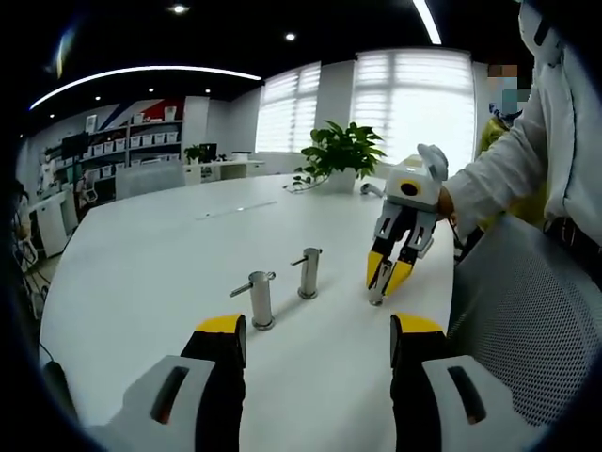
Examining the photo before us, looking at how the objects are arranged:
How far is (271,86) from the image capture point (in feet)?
11.12

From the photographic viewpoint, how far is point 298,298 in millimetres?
242

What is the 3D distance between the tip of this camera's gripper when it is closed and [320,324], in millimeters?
100

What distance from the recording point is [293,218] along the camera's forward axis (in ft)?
1.75

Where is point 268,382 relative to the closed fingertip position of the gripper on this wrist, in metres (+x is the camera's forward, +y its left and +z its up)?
(0.013, 0.044, -0.072)

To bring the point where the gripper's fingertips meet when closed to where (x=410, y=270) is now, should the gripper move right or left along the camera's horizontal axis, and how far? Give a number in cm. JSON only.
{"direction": "right", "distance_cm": 11.5}

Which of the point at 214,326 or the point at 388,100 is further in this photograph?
the point at 388,100

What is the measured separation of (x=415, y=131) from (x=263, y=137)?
2.99 m

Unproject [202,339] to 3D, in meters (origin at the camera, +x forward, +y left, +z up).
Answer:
(0.070, 0.052, -0.051)

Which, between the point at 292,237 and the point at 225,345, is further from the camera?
the point at 292,237

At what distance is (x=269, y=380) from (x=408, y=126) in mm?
2675

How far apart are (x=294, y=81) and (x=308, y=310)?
158.49 inches

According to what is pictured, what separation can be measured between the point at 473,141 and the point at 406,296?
240.8 centimetres

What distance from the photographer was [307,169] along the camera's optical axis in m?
0.89

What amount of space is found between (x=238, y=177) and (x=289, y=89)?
1972mm

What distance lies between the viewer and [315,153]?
85.8cm

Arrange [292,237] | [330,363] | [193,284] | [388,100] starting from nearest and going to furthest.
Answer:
[330,363] < [193,284] < [292,237] < [388,100]

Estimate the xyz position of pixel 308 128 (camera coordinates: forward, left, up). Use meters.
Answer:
(3.043, 0.127, 1.694)

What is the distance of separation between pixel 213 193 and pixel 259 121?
12.561 ft

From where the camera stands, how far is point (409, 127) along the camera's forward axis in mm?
2050

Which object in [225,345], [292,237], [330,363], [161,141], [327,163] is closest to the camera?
[225,345]

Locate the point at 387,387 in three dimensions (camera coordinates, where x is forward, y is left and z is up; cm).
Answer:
(12.6, -6.4, -14.1)

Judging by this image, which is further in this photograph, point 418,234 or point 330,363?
point 418,234

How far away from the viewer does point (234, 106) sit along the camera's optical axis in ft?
13.84

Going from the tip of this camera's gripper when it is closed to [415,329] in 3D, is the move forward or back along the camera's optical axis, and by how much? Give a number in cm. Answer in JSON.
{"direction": "back", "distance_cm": 3.0}

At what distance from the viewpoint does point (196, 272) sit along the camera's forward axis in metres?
0.26

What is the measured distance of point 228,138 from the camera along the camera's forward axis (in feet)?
14.99
